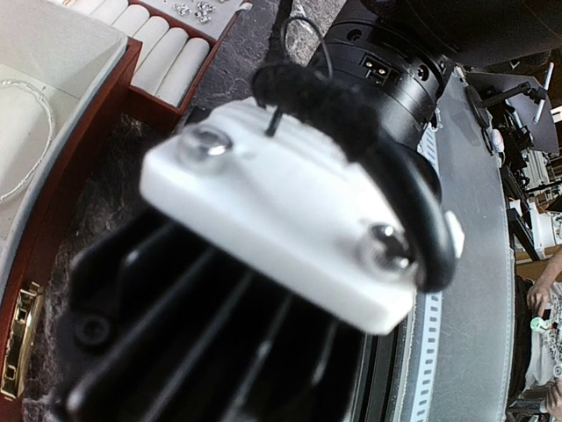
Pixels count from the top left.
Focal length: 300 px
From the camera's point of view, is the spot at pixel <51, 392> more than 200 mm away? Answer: no
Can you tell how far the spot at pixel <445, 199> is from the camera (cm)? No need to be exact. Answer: roughly 34 cm
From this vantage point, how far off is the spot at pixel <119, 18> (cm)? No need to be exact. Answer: roughly 13 cm
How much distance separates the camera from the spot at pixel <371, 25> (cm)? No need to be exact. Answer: roughly 9 cm
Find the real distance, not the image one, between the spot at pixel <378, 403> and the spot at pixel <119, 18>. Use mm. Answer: roughly 325 mm
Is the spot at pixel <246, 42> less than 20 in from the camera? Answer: yes
